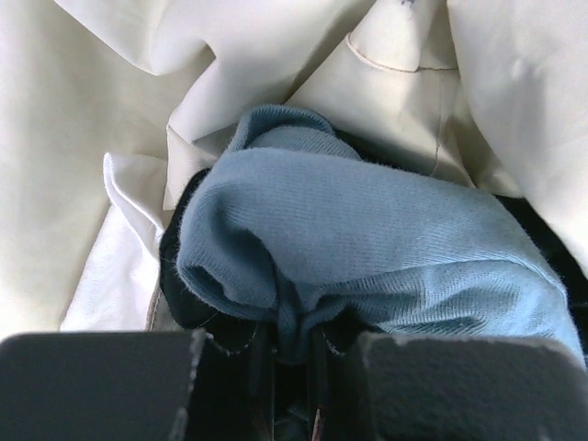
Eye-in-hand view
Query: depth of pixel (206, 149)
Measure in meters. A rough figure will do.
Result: about 0.14 meters
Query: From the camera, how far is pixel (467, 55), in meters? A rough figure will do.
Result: about 0.09 meters
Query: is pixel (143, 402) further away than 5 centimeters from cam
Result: no
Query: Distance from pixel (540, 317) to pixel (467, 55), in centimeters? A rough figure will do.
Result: about 7 centimeters
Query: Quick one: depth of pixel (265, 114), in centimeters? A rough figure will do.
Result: about 10 centimeters
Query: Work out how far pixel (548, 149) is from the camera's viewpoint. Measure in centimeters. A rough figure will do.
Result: about 9 centimeters
